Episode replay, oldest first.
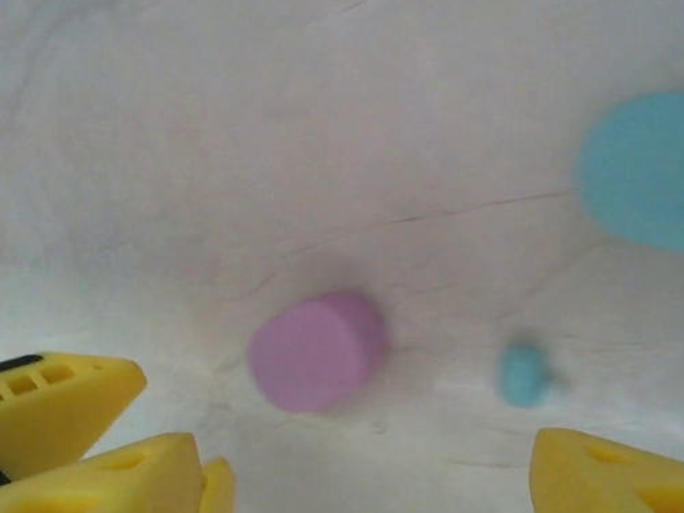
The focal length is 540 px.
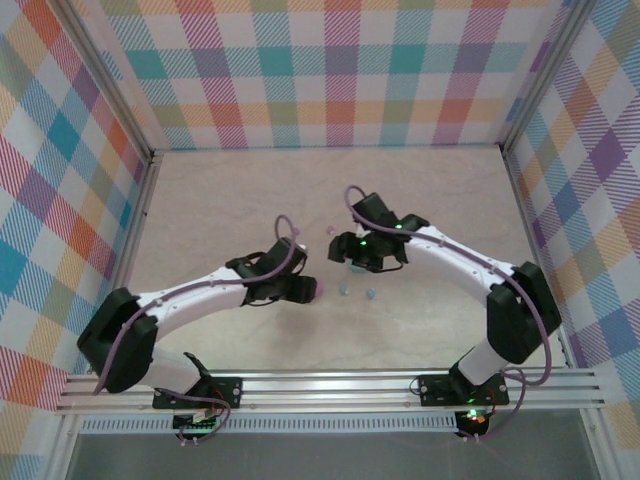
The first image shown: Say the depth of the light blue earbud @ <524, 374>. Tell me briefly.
Roughly 17.8 centimeters.
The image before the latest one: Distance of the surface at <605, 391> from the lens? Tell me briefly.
Somewhere near 17.7 centimeters.
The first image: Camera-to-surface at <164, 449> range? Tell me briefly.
About 8.3 centimeters from the camera.
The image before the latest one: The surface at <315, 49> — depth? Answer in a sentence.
The camera is 20.7 centimeters from the surface at <315, 49>.
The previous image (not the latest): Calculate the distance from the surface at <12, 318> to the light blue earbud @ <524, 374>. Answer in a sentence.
That's roughly 34.6 centimeters.
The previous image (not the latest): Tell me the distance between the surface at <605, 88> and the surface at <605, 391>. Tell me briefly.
Close to 9.8 centimeters.
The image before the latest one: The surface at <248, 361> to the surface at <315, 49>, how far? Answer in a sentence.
I get 14.6 centimeters.
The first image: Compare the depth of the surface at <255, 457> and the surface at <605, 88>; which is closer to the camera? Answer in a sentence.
That would be the surface at <605, 88>.
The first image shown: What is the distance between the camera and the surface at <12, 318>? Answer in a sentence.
It's roughly 37.1 centimeters from the lens.
